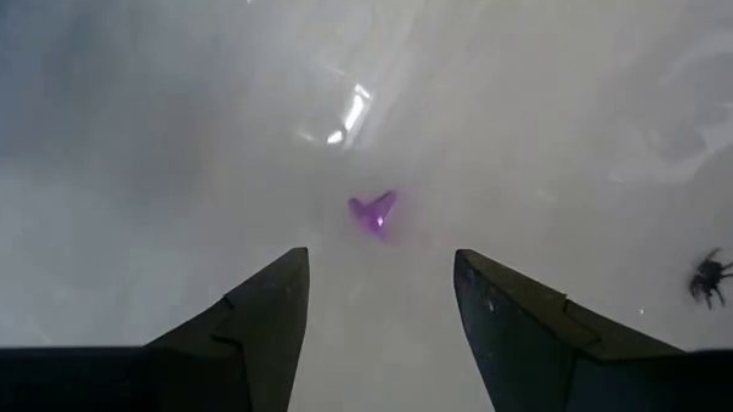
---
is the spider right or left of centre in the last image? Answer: right
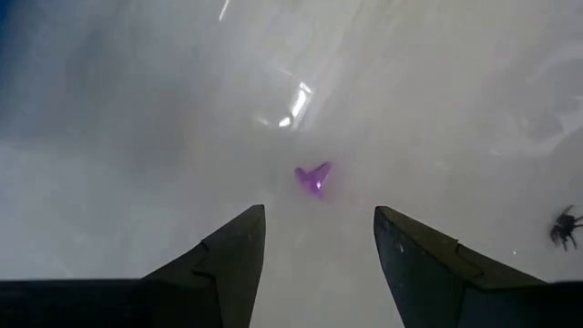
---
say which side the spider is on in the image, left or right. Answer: right
